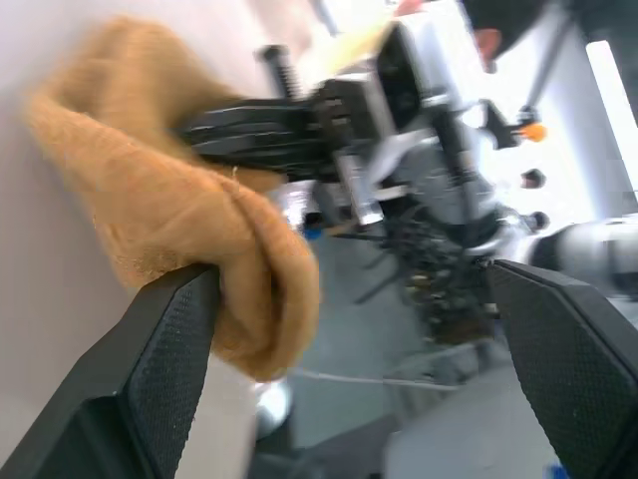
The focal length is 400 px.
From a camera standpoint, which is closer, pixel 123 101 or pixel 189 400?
pixel 189 400

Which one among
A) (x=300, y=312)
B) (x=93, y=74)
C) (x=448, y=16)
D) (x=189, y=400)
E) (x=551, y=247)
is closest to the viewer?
(x=189, y=400)

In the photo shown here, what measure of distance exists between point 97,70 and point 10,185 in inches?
1.96

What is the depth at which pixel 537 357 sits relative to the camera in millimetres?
79

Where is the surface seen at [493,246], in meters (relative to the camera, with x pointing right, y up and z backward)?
(0.137, -0.005, -0.308)

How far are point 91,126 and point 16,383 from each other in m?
0.06

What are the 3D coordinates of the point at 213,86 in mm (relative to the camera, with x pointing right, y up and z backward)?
(-48, 70, -177)

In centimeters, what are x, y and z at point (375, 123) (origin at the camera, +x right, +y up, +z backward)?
(2.8, 6.0, -20.0)

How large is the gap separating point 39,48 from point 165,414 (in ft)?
0.41

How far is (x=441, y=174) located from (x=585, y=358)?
228 millimetres

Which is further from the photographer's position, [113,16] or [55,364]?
[113,16]

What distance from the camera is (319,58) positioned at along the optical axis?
1.516 ft

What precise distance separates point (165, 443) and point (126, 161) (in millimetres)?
59

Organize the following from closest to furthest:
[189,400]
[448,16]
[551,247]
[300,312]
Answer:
[189,400]
[300,312]
[448,16]
[551,247]

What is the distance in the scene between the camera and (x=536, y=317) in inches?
3.15

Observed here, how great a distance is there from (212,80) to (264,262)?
4.66 inches

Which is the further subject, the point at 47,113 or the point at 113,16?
the point at 113,16

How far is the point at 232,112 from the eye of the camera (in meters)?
0.17

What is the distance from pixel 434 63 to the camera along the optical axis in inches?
6.34

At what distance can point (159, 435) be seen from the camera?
0.06 metres

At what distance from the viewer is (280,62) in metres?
0.22

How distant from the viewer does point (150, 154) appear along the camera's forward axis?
9.0 cm

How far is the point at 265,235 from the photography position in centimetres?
9.2
